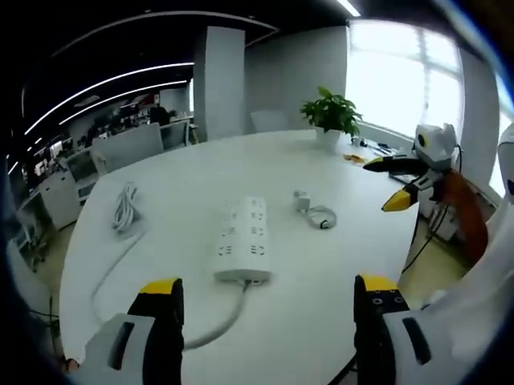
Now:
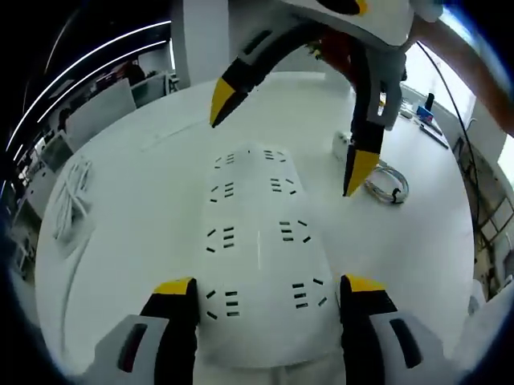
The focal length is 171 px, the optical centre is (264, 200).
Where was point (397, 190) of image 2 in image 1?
[325, 221]
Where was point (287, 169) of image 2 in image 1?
[261, 209]
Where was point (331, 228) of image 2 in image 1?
[279, 236]
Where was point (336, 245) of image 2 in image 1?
[280, 243]
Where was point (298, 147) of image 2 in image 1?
[274, 200]
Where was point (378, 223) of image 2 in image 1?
[307, 236]
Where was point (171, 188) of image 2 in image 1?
[204, 214]
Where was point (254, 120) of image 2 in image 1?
[253, 181]
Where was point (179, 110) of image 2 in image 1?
[203, 165]
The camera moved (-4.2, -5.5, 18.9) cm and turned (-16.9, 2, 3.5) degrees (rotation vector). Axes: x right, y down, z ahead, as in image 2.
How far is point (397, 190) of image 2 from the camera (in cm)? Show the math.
In image 1: (325, 221)
Lens distortion: too large to triangulate
Estimated depth ≈ 16.2 cm
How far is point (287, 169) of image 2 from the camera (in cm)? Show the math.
In image 1: (261, 209)
Lens distortion: small
Without the rotation = (261, 209) rotated by (16.9, -2, -3.5) degrees = (254, 158)
Disparity in x = 254 - 287 = -33 px
Pixels from centre = 254 - 264 = -10 px
Depth = (focal length × move right - pixels from centre × move ahead) / disparity = (171 × (-4.2) - (-10) × 18.9) / (-33) = (-718.2 - (-189)) / (-33) = -529.2 / (-33) = 16.0 cm
